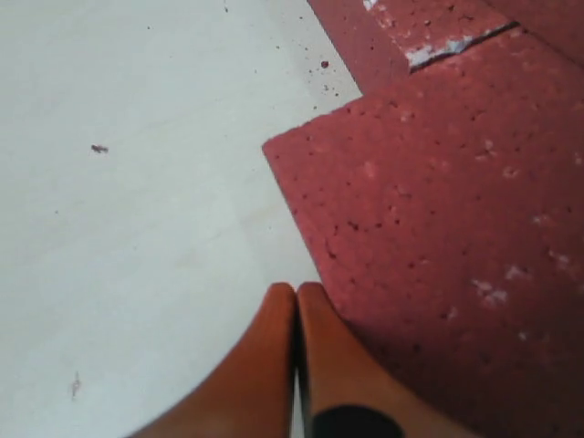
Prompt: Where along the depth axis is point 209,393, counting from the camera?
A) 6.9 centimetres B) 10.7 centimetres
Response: A

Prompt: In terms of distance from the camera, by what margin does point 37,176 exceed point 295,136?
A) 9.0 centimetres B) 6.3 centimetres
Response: B

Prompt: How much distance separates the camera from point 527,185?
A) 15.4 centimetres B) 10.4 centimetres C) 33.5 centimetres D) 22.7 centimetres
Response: B

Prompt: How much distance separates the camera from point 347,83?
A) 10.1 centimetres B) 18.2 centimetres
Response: B

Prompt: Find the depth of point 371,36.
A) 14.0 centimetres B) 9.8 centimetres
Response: A

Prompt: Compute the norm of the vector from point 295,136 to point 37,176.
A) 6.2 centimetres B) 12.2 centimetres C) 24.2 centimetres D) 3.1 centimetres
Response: B

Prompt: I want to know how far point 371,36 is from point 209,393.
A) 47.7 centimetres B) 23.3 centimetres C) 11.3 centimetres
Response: C

